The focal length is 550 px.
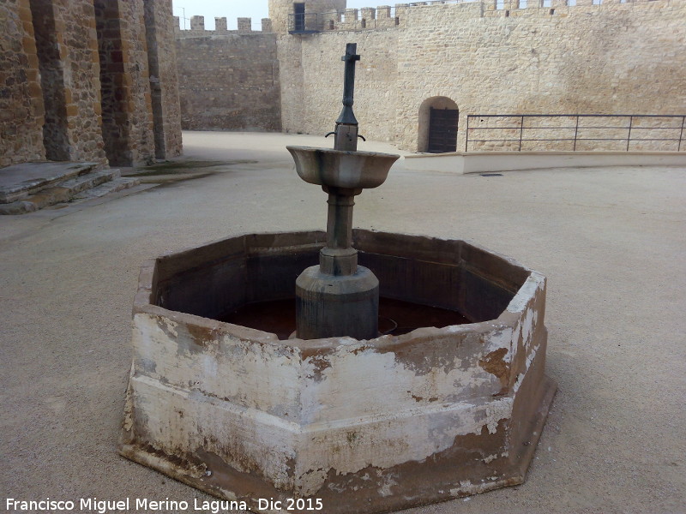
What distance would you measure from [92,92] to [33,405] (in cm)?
925

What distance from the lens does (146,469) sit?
7.93ft

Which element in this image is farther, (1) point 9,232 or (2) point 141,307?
(1) point 9,232

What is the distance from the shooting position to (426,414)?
2.29 metres

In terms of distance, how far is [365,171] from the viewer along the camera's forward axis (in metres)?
2.77

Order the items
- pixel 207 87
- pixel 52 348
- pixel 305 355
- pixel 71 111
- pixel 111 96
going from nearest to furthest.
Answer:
1. pixel 305 355
2. pixel 52 348
3. pixel 71 111
4. pixel 111 96
5. pixel 207 87

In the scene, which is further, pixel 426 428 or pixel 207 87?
pixel 207 87

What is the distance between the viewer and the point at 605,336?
375cm

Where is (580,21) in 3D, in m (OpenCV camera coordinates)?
(7.41, -7.35, 17.25)

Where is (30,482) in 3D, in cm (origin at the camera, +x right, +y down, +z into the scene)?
(-130, 94, 230)

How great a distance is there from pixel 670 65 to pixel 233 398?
18666 millimetres

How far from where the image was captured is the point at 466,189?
9.67m

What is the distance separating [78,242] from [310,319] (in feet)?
13.0

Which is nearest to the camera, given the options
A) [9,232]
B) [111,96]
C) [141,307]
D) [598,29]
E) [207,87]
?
[141,307]

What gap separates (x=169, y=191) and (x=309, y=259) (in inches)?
229

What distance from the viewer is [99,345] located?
3.54 metres

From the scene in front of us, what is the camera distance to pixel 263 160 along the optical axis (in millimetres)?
14117

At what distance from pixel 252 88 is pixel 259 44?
2211 millimetres

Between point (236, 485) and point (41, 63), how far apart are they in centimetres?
969

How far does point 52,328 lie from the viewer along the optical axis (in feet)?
12.3

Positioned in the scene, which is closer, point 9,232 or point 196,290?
point 196,290

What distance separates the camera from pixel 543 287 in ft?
9.72

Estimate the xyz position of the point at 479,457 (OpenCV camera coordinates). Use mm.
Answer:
(593, 872, 2395)
